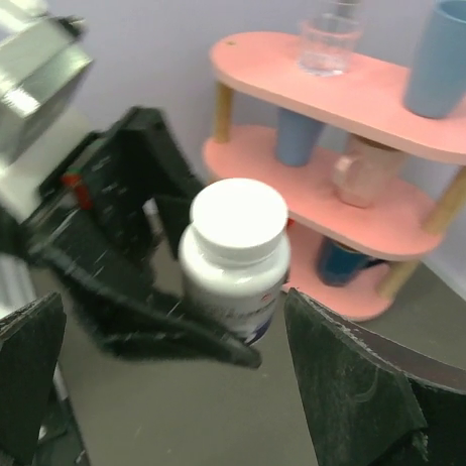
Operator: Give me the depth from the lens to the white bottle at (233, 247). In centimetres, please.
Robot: Estimated at 15.4 cm.
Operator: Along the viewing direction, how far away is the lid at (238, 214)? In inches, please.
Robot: That's 6.4 in.
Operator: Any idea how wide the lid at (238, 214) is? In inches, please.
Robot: I'd put it at 1.5 in.
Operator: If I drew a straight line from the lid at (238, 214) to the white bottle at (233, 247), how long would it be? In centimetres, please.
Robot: They're about 1.7 cm apart.
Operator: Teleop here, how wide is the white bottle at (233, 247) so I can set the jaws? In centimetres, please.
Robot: About 5.1 cm.
